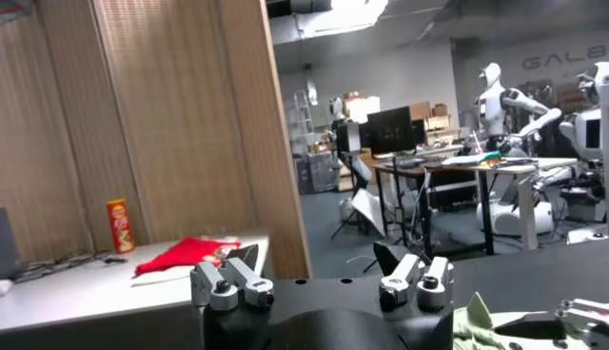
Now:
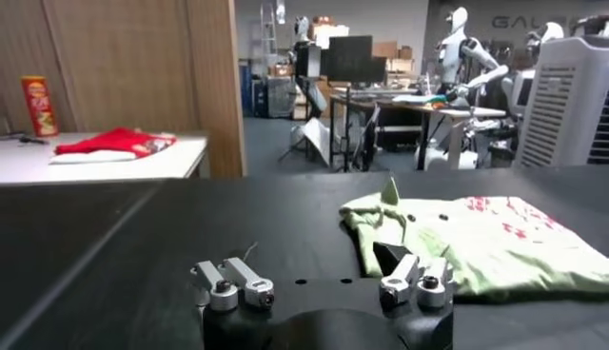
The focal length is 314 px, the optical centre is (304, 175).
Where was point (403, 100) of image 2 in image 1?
[454, 162]
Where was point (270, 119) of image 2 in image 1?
[316, 194]
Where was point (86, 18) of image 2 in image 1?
[156, 142]
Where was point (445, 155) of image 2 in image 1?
[515, 212]
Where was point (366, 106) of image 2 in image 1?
[416, 172]
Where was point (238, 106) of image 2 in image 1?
[296, 199]
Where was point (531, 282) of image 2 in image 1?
out of view
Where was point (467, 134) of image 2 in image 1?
[535, 186]
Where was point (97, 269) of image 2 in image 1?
out of view
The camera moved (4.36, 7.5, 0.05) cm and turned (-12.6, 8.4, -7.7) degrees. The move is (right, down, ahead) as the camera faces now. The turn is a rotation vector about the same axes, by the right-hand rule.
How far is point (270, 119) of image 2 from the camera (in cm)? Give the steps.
In image 1: (316, 194)
Lens distortion: small
Corrected for the turn = (316, 194) rotated by (12.6, -8.4, 7.7) degrees = (272, 123)
Disparity in y = 123 − 119 = 4 px, too small to triangulate
Depth ≈ 632.6 cm
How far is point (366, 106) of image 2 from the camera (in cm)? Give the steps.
In image 1: (416, 172)
Lens distortion: small
Corrected for the turn = (416, 172) rotated by (12.6, -8.4, 7.7) degrees = (372, 115)
Disparity in y = 115 − 106 = 9 px, too small to triangulate
Depth ≈ 236.1 cm
